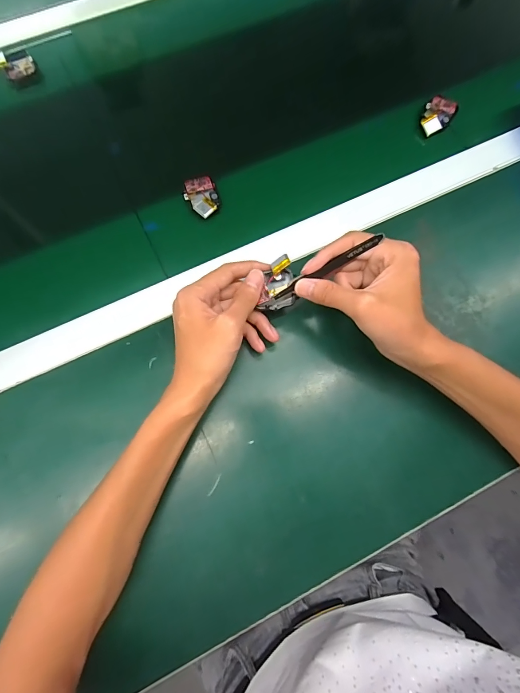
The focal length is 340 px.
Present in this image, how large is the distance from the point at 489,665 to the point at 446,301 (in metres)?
0.321

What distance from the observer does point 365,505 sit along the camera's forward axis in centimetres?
32.5

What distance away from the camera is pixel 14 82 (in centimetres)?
43.3

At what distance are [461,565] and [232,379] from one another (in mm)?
1012

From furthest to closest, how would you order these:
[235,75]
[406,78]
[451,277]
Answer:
[406,78]
[235,75]
[451,277]

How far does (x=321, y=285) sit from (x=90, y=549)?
0.917ft

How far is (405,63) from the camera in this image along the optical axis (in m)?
1.399

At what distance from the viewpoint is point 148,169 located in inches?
49.17

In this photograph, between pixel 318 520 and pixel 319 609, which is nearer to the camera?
pixel 318 520

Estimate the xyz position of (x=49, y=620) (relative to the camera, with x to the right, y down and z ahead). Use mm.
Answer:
(-148, 192, 237)

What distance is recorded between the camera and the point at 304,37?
1.070 m

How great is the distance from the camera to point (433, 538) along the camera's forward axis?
0.965 metres

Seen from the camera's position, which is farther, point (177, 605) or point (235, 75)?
point (235, 75)

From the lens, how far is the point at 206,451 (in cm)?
33.4

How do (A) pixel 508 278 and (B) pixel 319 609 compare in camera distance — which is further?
(B) pixel 319 609

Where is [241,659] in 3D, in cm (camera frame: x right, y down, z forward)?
(-2.4, 40.2, 43.3)

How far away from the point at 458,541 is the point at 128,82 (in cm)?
164.0

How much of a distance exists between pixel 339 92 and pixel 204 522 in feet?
4.787

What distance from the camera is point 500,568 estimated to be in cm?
94.9

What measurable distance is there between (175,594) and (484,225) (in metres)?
0.509

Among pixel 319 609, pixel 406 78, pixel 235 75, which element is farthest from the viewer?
pixel 406 78

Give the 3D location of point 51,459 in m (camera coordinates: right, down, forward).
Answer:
(-0.201, 0.110, 0.327)

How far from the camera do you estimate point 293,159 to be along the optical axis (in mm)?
584
